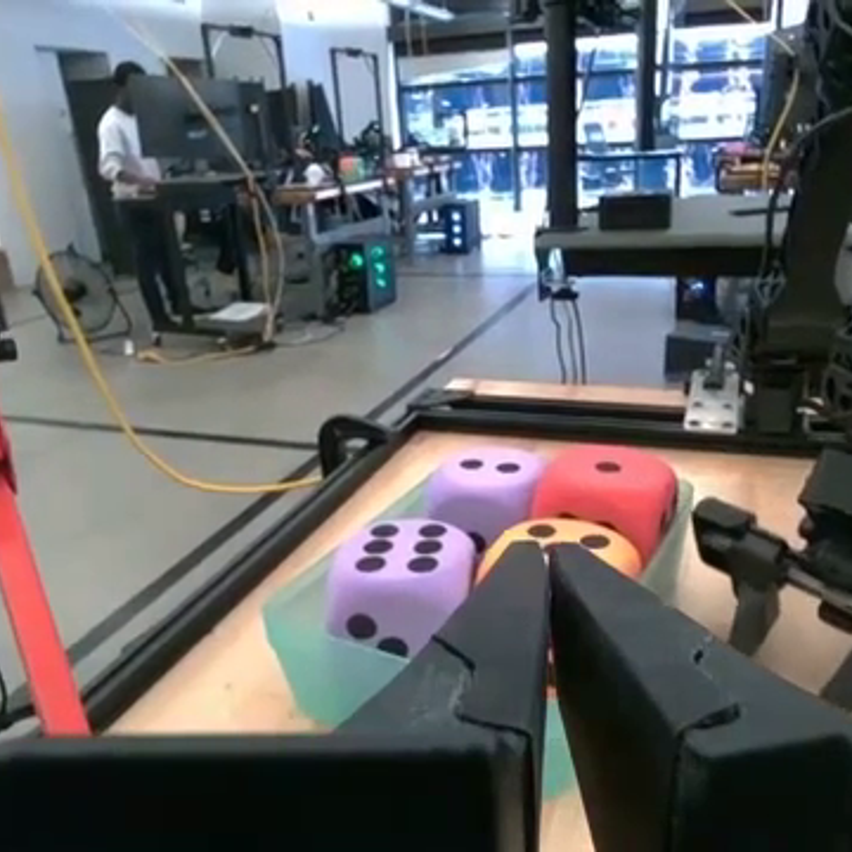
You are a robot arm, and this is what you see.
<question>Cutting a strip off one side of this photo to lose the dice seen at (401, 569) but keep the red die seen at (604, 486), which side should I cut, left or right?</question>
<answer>left</answer>
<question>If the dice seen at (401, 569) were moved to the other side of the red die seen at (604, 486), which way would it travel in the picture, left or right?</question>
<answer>right</answer>
